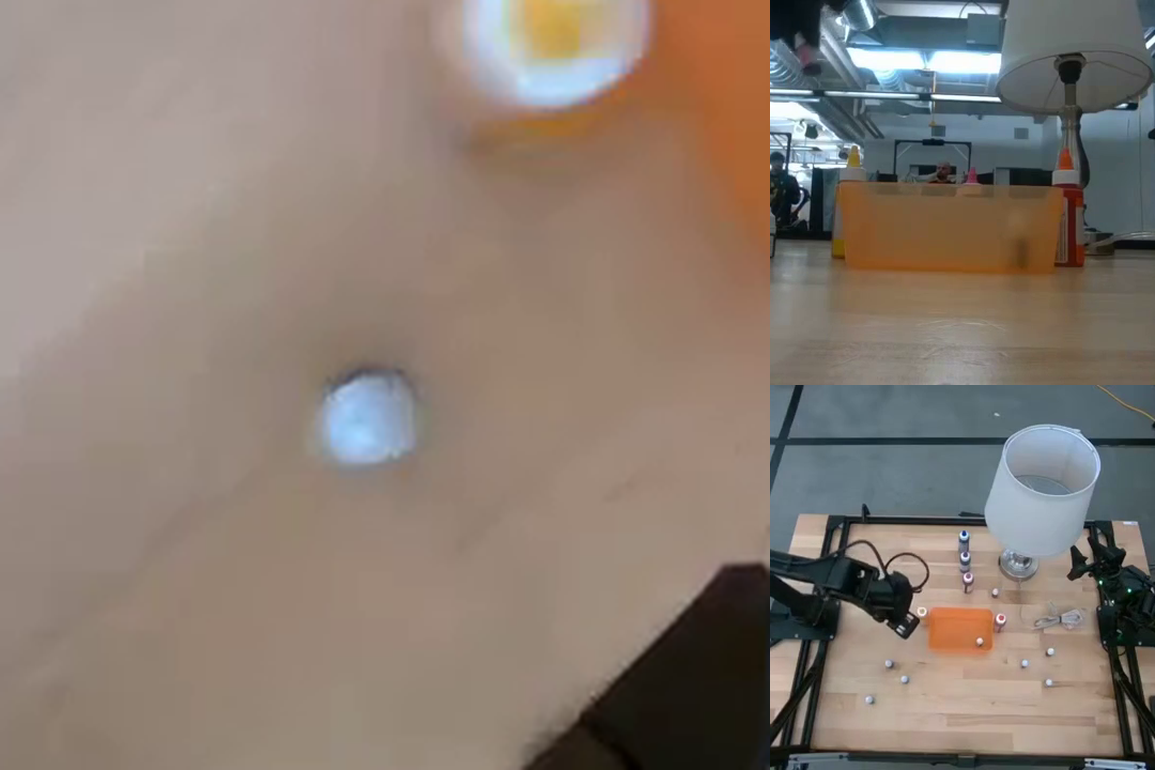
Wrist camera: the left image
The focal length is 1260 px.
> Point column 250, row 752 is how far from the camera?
12.1 inches.
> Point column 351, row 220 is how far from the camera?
11.4 inches.
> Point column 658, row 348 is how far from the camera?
11.6 inches.
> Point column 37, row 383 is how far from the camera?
11.6 inches.
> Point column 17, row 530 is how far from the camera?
11.8 inches.
